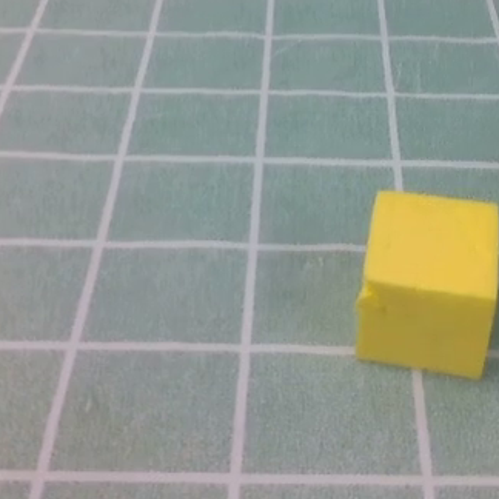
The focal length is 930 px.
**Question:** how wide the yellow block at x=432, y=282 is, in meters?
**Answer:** 0.034

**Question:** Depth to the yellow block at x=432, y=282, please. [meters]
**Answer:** 0.240

